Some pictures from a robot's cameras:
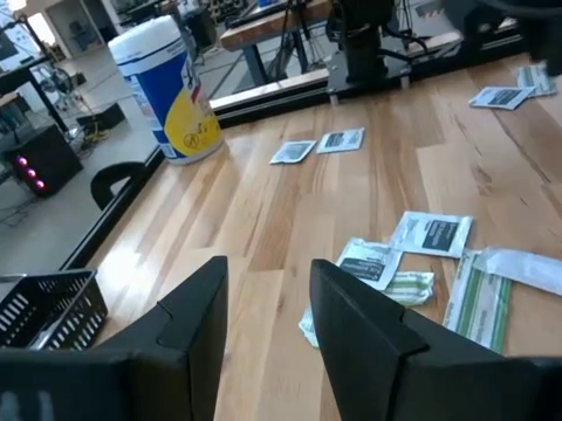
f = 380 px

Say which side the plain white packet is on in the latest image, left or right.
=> right
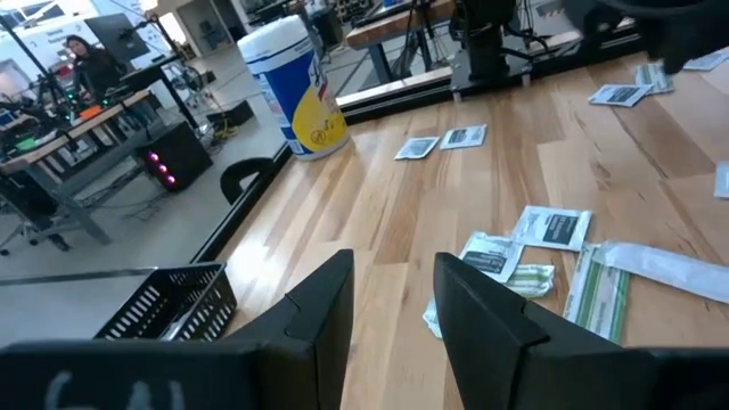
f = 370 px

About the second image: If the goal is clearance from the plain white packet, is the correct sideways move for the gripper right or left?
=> left
